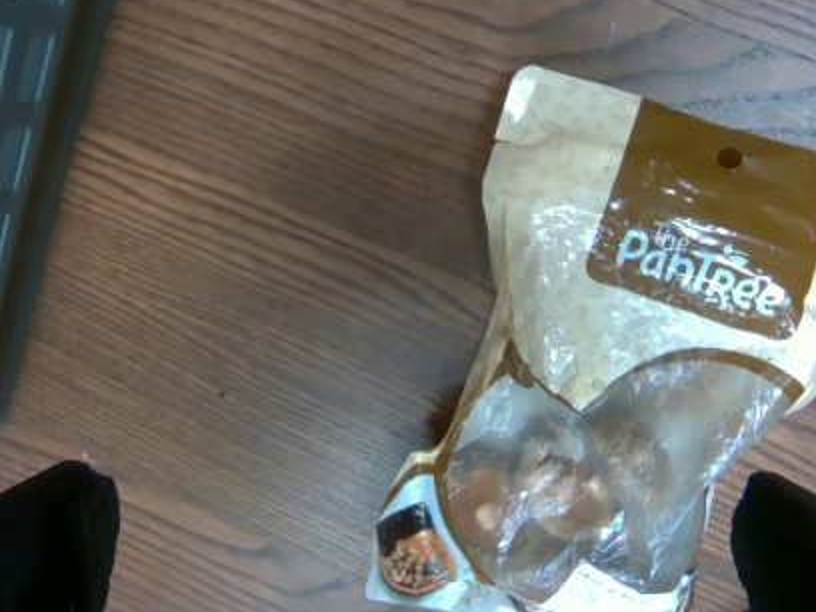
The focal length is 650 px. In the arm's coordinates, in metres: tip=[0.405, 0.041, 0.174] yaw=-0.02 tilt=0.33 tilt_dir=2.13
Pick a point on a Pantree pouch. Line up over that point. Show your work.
Pantree pouch: at (711, 259)
Going straight down, the gripper lands at: (494, 289)
Offset right in the picture: about 0.072 m
Offset up in the picture: about 0.017 m
Picture right, in the arm's axes = (cos(yaw), sin(yaw)) = (cos(-0.02), sin(-0.02)) = (1.000, -0.020)
Picture up, in the arm's axes = (-sin(yaw), cos(yaw)) = (0.020, 1.000)
Move = offset right * picture right + offset up * picture up = 0.072 * (1.000, -0.020) + 0.017 * (0.020, 1.000) = (0.072, 0.016) m
Target = tip + move = (0.405, 0.041) + (0.072, 0.016) = (0.477, 0.057) m
Length of the move = sqrt(0.072^2 + 0.016^2) = 0.074 m
Lined up before the move (within 0.02 m)? 0.074 >= 0.02, so no
